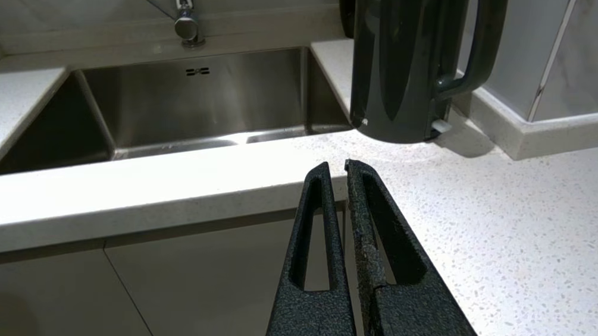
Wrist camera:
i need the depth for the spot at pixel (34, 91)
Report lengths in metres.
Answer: 0.692 metres
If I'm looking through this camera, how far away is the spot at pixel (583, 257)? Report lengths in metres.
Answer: 0.334 metres
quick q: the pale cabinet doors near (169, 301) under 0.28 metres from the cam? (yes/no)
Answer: No
